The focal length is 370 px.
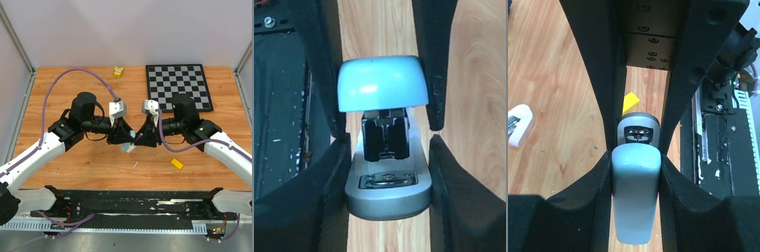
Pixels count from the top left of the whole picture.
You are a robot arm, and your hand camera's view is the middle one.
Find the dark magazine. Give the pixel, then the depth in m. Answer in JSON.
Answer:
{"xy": [386, 136], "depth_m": 0.115}

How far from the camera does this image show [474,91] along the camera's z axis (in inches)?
14.87

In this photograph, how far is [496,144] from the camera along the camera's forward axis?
0.357m

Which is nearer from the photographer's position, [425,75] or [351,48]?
[425,75]

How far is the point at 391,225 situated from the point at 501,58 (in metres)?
0.207

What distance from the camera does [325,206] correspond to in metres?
0.083

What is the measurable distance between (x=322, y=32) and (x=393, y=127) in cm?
3.6

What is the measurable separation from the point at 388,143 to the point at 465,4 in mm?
342

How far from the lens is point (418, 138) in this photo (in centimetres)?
13.0

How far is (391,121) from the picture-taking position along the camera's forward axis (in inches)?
4.47

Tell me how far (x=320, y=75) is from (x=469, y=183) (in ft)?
0.176

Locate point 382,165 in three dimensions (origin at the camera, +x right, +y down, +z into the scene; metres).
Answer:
(0.001, 0.012, 0.117)

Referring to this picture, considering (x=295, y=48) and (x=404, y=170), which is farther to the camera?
(x=295, y=48)

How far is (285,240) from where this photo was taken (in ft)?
0.176

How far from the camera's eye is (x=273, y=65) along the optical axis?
0.444 m

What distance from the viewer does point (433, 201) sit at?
0.270ft

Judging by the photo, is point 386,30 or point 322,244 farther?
point 386,30

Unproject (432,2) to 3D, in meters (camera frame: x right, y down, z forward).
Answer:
(0.014, -0.034, 0.097)
